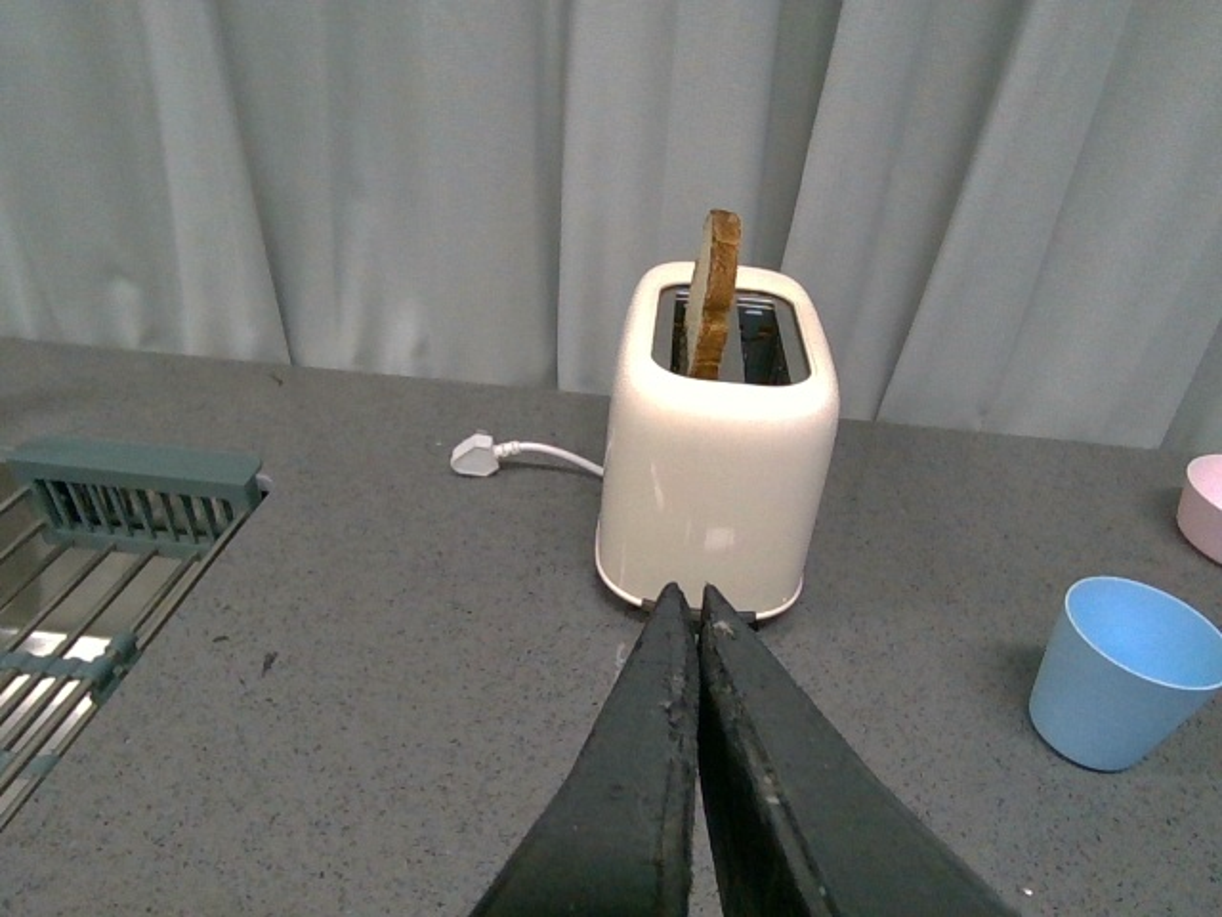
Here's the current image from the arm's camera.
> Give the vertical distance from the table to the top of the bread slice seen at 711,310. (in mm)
around 240mm
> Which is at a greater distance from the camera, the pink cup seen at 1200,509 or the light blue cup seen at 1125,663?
the pink cup
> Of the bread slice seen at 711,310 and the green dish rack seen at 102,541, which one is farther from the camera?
the green dish rack
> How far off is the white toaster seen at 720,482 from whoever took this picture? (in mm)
around 420mm
